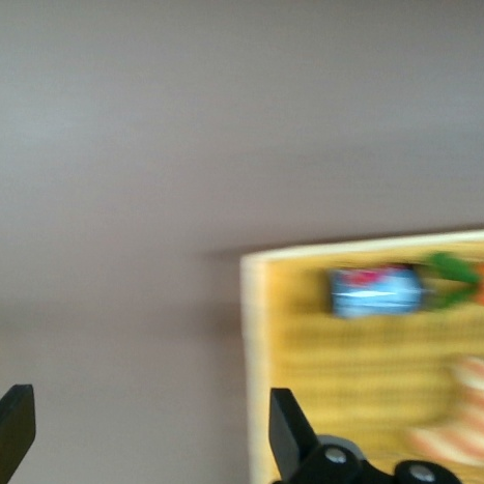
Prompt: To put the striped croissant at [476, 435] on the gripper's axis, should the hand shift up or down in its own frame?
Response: down

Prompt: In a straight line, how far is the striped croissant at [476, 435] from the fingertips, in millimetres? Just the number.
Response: 395

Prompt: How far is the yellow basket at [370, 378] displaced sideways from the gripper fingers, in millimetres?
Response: right: 210

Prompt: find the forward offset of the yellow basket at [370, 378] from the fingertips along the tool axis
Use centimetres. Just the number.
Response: 24.2

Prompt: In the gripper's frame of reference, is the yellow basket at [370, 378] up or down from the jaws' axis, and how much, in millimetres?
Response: down: 104

